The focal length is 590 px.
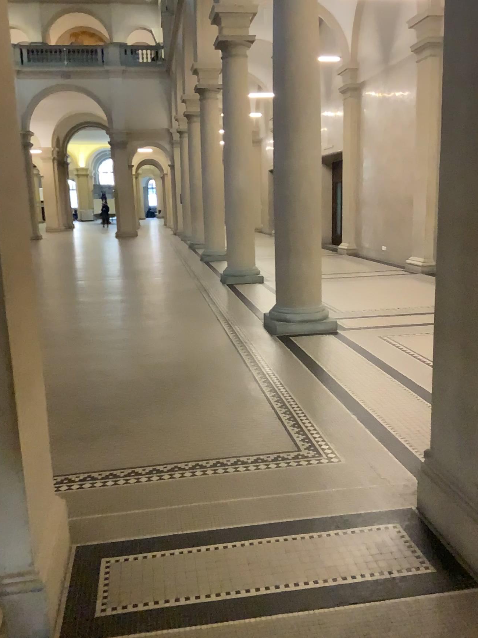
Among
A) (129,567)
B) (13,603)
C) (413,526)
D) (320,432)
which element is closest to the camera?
(13,603)

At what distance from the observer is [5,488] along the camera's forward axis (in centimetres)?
203

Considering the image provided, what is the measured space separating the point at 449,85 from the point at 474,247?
2.15 ft

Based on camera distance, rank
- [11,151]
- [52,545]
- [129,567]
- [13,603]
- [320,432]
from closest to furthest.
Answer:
1. [11,151]
2. [13,603]
3. [52,545]
4. [129,567]
5. [320,432]

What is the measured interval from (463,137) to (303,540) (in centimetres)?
184

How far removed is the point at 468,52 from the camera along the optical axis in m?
2.22

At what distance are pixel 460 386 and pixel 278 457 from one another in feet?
4.35

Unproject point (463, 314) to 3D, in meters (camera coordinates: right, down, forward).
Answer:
(0.95, -0.02, 2.48)

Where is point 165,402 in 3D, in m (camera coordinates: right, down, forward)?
(-0.56, 0.63, 4.45)

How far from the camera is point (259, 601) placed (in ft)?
7.35

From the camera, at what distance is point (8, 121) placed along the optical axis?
182cm

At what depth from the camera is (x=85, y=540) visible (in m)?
2.65

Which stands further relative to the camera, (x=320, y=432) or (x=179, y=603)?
(x=320, y=432)

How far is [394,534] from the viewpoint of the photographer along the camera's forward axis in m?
2.65

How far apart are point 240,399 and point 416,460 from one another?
1.49 metres

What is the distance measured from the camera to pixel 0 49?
72.3 inches

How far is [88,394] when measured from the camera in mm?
4618

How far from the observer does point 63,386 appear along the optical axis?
4.76 metres

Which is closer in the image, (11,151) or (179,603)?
(11,151)

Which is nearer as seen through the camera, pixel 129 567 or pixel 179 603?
pixel 179 603

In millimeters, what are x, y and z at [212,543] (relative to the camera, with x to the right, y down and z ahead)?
(-118, 994, 2619)

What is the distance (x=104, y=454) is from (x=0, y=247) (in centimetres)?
201

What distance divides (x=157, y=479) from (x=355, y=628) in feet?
4.80
